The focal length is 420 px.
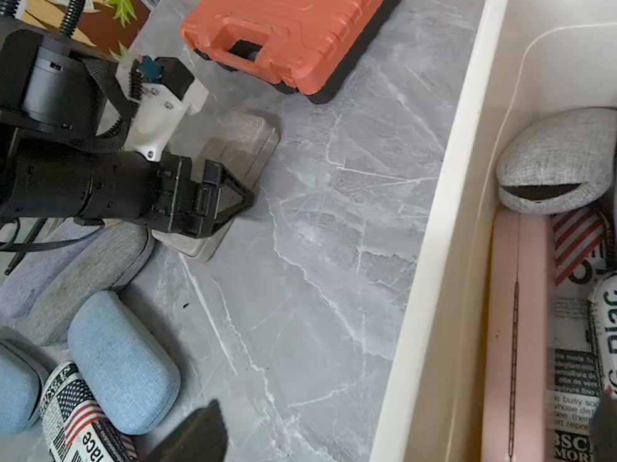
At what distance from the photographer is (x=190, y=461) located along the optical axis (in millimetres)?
95

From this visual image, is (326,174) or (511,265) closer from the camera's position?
(511,265)

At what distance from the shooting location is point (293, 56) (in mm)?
469

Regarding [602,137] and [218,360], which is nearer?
[602,137]

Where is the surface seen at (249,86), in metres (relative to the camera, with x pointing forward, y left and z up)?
(0.582, 0.074, 0.183)

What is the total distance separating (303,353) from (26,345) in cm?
36.1

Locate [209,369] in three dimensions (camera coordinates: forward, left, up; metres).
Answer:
(0.436, 0.087, -0.119)

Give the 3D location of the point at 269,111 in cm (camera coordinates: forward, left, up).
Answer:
(54.3, 4.5, 14.3)

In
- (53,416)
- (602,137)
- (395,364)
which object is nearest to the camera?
(395,364)

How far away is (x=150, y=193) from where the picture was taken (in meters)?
0.406

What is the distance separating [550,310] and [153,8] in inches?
35.02

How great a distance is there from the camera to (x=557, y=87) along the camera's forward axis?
10.79 inches

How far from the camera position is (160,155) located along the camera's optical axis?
0.416m

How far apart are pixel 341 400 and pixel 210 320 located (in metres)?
0.164

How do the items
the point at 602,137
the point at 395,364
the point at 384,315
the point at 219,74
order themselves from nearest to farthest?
the point at 395,364 → the point at 602,137 → the point at 384,315 → the point at 219,74

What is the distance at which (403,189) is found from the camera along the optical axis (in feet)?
1.323

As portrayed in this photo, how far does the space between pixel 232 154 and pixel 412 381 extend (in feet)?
1.285

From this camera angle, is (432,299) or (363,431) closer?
(432,299)

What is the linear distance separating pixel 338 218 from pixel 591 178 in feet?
0.889

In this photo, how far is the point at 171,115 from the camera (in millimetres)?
410

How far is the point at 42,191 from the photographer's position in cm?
33.9

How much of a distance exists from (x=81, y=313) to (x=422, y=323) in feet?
1.415

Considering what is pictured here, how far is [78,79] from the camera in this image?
0.321 m
